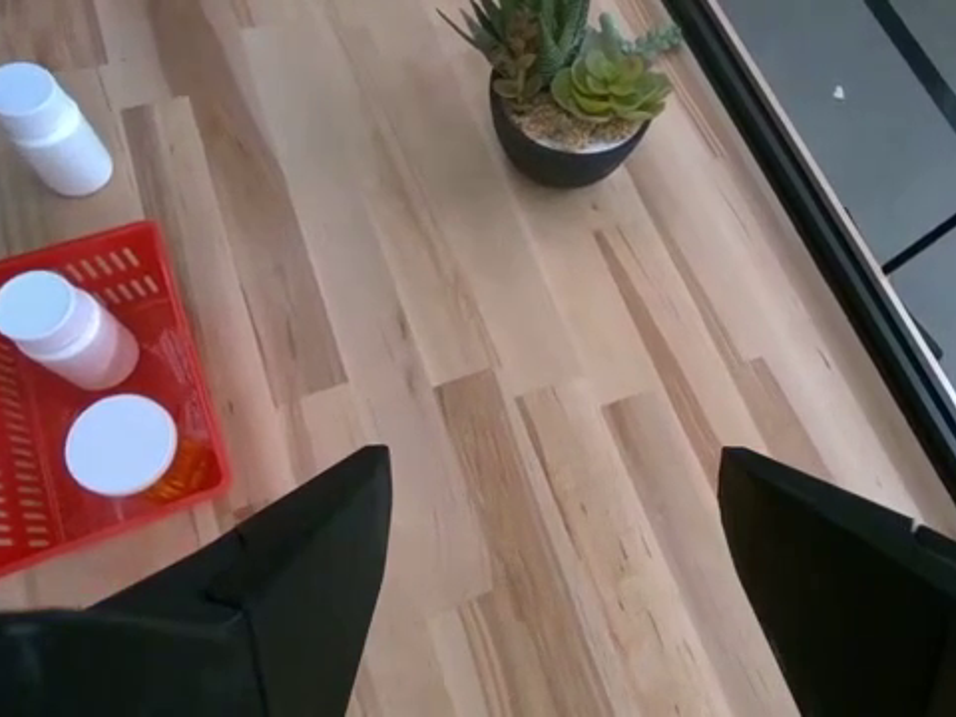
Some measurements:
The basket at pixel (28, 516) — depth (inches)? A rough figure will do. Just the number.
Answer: 12
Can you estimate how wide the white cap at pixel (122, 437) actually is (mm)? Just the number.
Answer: 47
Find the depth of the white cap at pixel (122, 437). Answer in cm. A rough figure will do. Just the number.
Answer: 29
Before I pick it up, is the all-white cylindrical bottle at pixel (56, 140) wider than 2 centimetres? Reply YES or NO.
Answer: YES.
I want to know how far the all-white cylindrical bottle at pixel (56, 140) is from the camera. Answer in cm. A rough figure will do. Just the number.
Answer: 36
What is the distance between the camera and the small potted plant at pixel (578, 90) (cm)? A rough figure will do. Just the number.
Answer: 37
